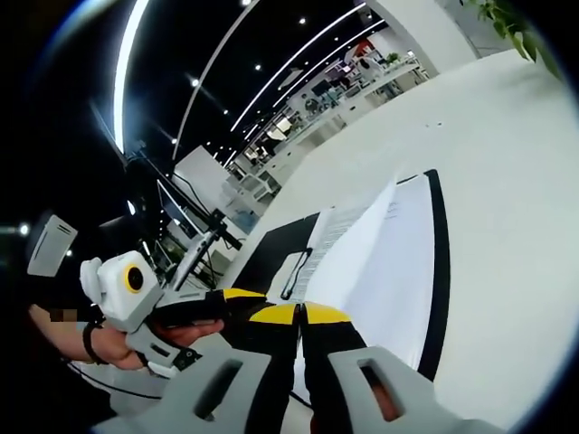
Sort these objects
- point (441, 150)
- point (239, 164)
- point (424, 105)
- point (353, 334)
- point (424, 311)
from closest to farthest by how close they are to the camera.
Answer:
point (353, 334) < point (424, 311) < point (441, 150) < point (424, 105) < point (239, 164)

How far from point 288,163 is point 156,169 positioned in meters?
2.252

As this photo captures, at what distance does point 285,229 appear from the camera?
49.5 centimetres

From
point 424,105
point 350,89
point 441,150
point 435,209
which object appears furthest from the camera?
point 350,89

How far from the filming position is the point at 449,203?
17.0cm

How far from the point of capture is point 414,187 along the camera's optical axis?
0.757 feet

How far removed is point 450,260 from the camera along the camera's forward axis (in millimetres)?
131

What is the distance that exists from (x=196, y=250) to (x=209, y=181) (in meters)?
4.235

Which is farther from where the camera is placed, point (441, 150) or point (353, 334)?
point (441, 150)

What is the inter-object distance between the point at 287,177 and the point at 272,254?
2576 millimetres

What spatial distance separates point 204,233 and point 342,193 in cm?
43.7

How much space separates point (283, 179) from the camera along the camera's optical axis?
2.956 meters

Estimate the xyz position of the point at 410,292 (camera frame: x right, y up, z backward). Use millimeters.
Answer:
(100, -63, -138)

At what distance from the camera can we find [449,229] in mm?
153

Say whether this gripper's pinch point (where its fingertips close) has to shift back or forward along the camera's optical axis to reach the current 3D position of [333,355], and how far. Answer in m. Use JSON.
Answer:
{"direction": "back", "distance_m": 0.070}

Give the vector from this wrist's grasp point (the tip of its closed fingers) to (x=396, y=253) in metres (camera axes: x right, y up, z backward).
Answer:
(0.103, 0.027, -0.057)

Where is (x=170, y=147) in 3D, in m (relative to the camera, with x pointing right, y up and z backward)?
(-2.944, 1.717, -3.533)

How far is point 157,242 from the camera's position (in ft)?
3.998

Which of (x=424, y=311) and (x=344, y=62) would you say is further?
(x=344, y=62)

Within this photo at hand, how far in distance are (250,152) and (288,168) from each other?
10.251 feet

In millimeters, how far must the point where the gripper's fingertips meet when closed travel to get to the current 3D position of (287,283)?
173

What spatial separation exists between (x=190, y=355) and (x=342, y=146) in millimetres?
761

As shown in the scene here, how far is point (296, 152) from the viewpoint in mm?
2587

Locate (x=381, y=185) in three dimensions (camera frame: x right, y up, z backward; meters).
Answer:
(0.148, 0.062, -0.309)

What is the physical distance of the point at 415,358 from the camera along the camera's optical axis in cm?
9.2

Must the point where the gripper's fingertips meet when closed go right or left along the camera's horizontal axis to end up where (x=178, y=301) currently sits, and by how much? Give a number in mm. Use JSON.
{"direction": "left", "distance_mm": 137}

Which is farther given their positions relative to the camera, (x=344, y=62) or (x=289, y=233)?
(x=344, y=62)
